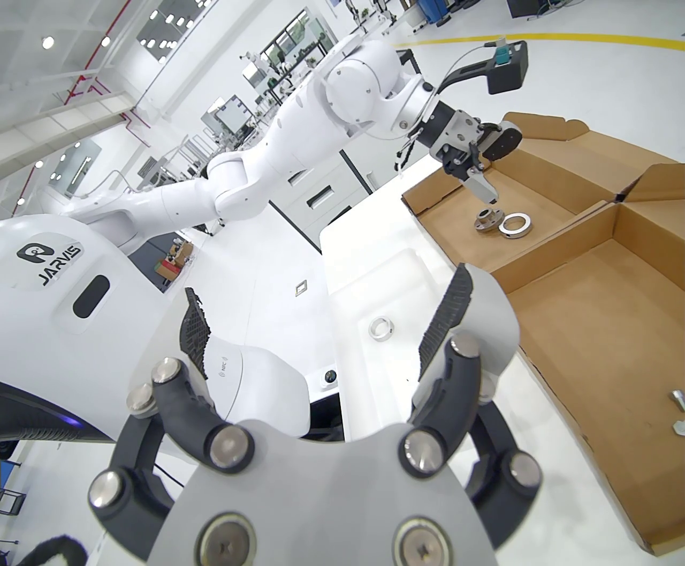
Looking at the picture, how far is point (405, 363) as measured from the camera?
43.6 centimetres

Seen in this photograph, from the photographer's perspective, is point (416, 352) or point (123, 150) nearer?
point (416, 352)

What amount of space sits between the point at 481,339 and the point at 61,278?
425 millimetres

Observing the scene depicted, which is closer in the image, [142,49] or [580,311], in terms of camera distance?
[580,311]

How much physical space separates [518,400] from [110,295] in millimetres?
558

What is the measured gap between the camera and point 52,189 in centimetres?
474.4

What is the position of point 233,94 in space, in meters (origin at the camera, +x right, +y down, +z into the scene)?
(-1.966, -3.735, 5.269)

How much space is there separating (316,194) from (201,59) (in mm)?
5984

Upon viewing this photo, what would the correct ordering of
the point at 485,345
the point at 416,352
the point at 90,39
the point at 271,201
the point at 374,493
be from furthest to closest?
the point at 90,39, the point at 271,201, the point at 416,352, the point at 485,345, the point at 374,493

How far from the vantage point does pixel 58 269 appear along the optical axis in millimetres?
297

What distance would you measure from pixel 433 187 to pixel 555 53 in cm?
261.2

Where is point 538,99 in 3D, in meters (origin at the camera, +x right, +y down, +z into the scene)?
(1.551, -1.263, 1.713)

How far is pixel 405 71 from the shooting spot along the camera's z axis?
0.824m

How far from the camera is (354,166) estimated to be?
41.91 inches

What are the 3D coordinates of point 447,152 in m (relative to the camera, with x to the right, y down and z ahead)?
(0.163, -0.164, 0.339)

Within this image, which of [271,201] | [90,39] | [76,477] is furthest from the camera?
[90,39]

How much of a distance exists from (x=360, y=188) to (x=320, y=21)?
18.571ft

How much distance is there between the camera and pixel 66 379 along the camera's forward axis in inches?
10.79

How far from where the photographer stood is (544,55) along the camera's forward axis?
75.92 inches

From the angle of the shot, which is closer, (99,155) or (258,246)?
(258,246)

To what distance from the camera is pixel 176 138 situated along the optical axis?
5695mm

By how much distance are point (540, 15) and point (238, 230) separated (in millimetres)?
5054

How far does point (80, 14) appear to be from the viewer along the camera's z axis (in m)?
3.499
